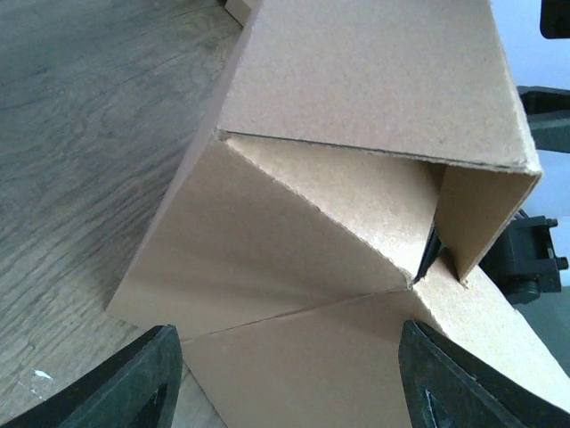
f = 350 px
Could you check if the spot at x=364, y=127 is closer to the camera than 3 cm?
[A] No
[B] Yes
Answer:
A
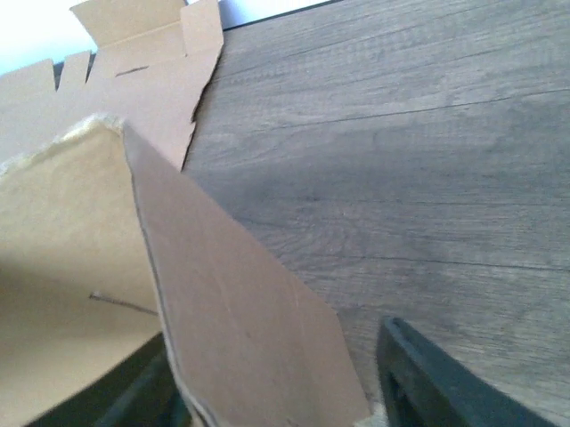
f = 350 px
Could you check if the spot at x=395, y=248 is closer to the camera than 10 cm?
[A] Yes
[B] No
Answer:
B
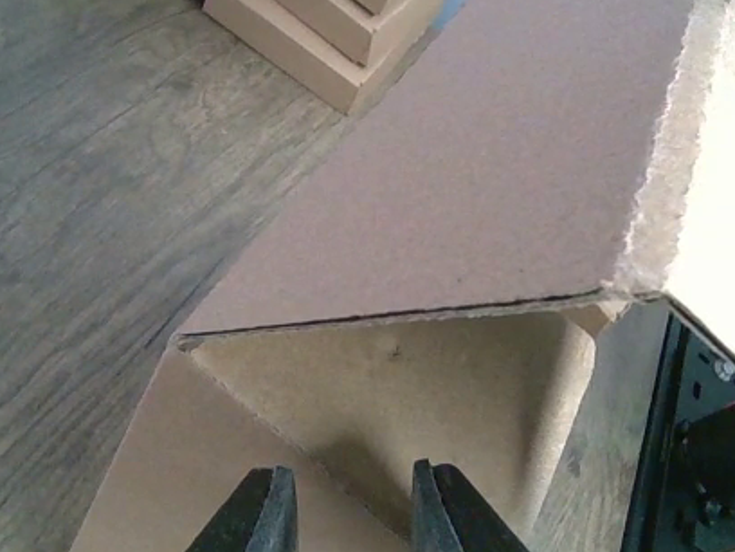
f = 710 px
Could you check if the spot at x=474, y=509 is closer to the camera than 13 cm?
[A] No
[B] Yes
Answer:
B
